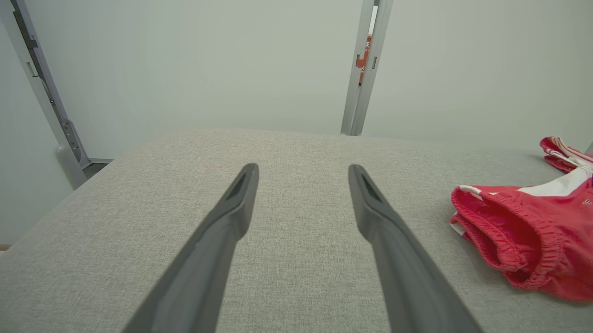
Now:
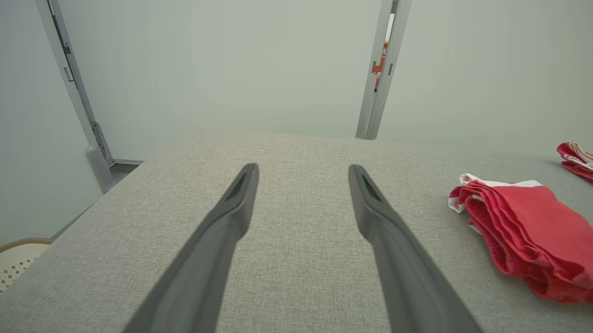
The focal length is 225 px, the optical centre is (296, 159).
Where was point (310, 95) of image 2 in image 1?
[293, 90]
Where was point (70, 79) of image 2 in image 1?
[35, 75]
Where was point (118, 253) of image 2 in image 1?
[67, 266]
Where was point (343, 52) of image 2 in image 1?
[326, 45]
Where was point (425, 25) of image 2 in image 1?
[409, 17]
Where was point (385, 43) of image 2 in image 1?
[369, 36]
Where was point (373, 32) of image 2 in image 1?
[356, 24]
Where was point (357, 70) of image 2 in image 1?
[340, 64]
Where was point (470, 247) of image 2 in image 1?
[449, 250]
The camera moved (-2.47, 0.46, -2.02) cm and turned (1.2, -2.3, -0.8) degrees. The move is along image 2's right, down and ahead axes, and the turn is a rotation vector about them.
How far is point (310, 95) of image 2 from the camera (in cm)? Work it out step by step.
In image 1: (293, 90)
Lens distortion: small
Without the rotation = (293, 90) rotated by (-1.2, 2.3, 0.8) degrees = (303, 95)
Disparity in x = 303 − 310 = -7 px, too small to triangulate
Depth ≈ 74.4 cm
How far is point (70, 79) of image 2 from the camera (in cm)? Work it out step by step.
In image 1: (35, 75)
Lens distortion: too large to triangulate
Depth ≈ 55.5 cm
